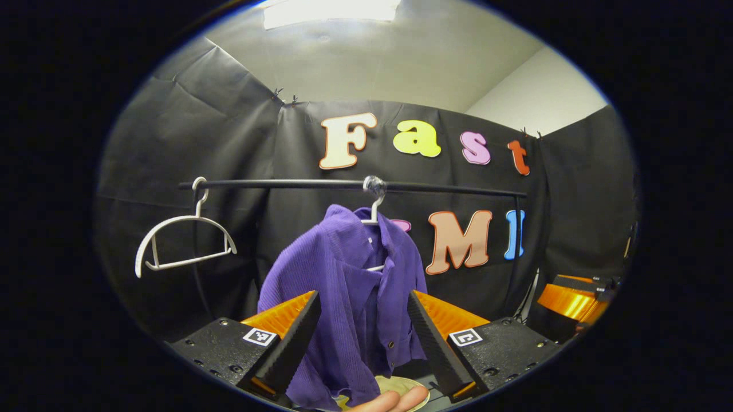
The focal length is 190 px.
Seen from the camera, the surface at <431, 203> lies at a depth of 0.695 m.
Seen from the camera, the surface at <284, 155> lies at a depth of 0.739 m.
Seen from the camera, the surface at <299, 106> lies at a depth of 0.844 m.
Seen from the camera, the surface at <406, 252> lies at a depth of 0.361 m.
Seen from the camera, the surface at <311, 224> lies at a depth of 0.684 m.
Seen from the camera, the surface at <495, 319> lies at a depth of 0.571 m.
